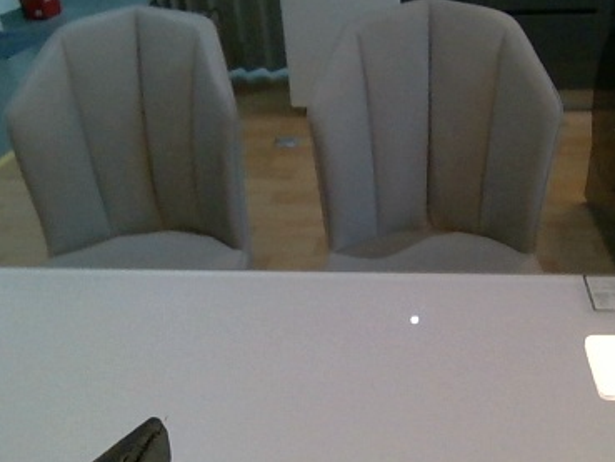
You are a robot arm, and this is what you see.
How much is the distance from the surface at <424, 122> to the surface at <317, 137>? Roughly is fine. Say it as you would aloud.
twenty-one centimetres
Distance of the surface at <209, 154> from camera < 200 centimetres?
yes
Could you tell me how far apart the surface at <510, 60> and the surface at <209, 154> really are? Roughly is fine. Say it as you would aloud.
fifty-nine centimetres
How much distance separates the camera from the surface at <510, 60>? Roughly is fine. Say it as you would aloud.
one hundred sixteen centimetres
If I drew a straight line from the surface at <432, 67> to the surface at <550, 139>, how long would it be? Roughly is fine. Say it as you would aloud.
twenty-five centimetres
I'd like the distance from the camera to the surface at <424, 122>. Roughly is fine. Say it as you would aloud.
one hundred twenty-seven centimetres
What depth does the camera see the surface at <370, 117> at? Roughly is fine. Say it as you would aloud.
one hundred twenty-seven centimetres
